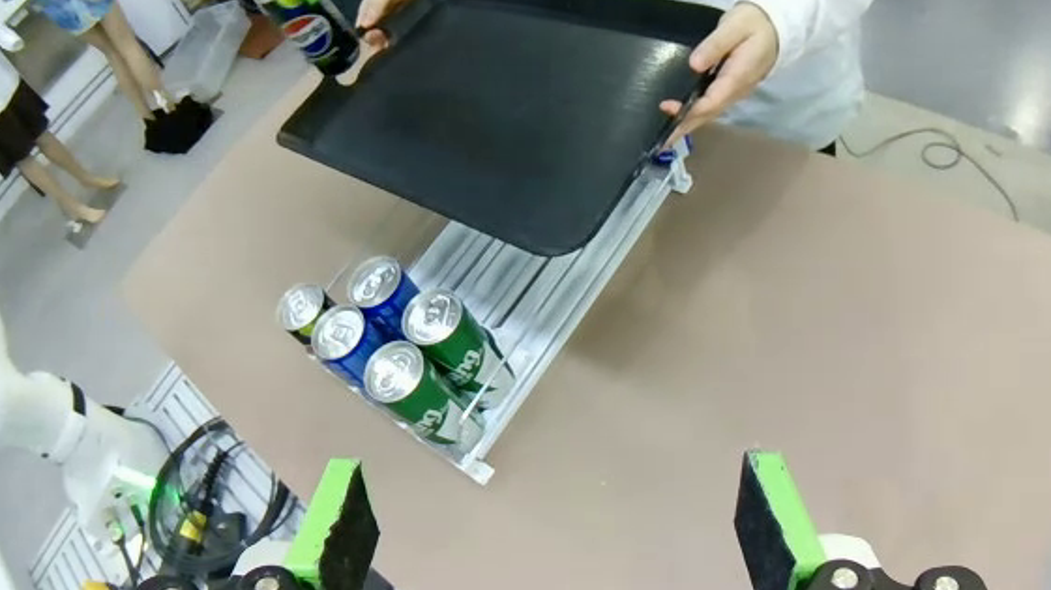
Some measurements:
- the can near (405, 383), width
- 4.4 centimeters
- What's the z-distance of the rack near (529, 298) from the camera?
- 67.8 centimeters
